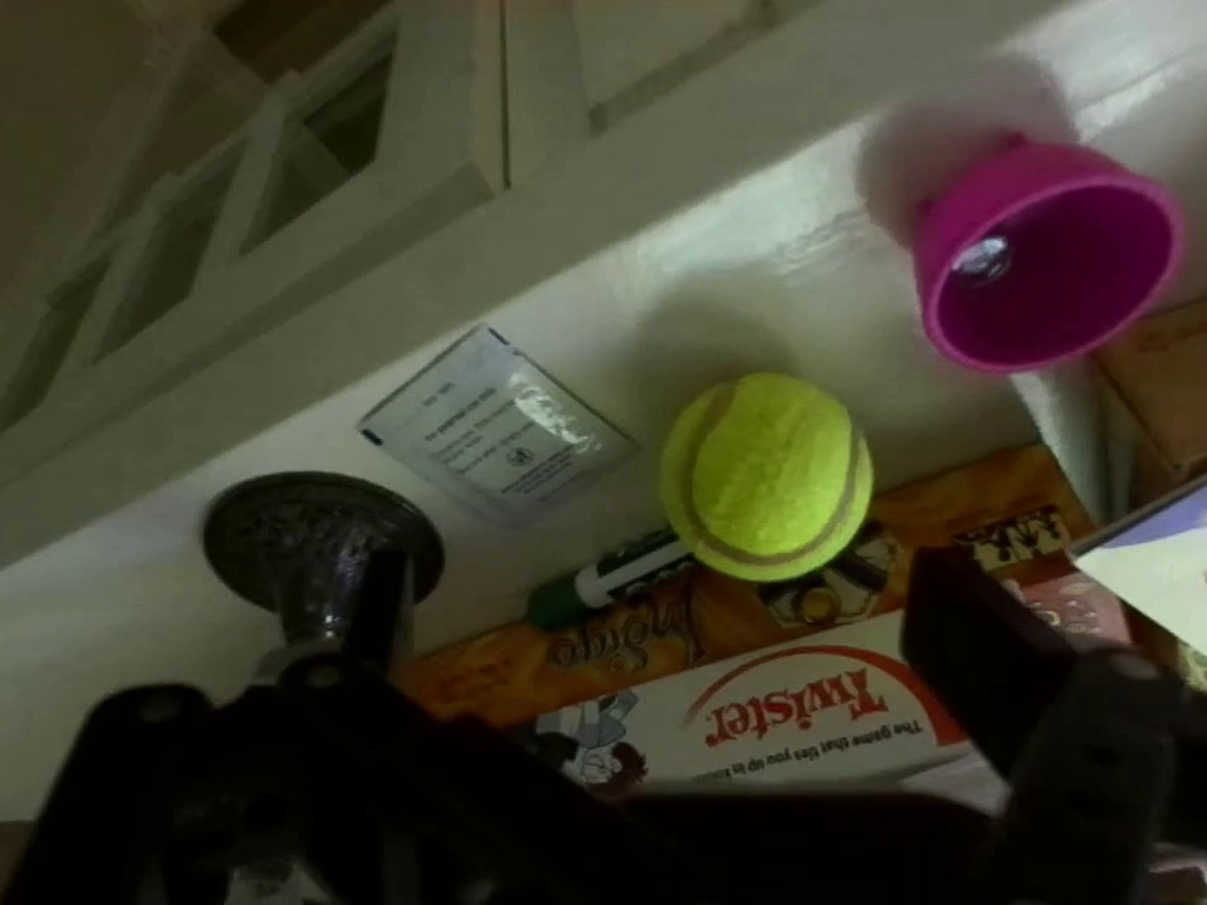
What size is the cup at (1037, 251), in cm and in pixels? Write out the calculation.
Physical span ≈ 5.9 cm
Edges: (970, 162), (1105, 342)
Span in the image = √((1105 − 970)² + (342 − 162)²) = 225 px
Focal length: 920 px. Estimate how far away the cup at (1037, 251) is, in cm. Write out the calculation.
Depth = focal length × physical span ÷ span in the image = 920 × 5.9 ÷ 225 = 24.1 cm
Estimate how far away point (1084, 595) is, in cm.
29.4
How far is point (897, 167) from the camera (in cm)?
24.3
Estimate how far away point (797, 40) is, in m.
0.268
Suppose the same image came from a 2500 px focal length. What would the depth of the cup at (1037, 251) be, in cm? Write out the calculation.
Depth = focal length × physical span ÷ span in the image = 2500 × 5.9 ÷ 225 = 65.6 cm
